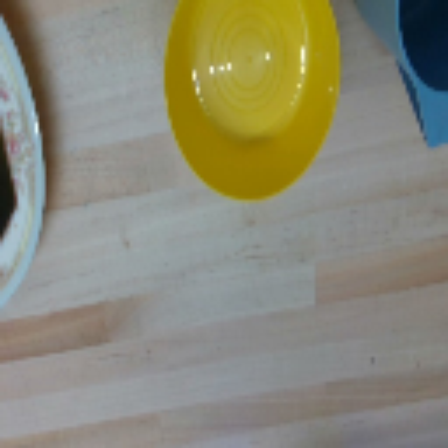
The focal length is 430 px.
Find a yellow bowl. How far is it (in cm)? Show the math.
Pixel: (253, 85)
Edges: (169, 99), (334, 99)
Span in the image = 334 - 169 = 165 px
Physical span ≈ 11.7 cm
Distance from the camera = focal length * physical span / span in the image = 430 * 11.7 / 165 = 30.5 cm
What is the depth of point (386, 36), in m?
0.24
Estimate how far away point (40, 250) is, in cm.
37.4
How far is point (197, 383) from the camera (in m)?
0.43
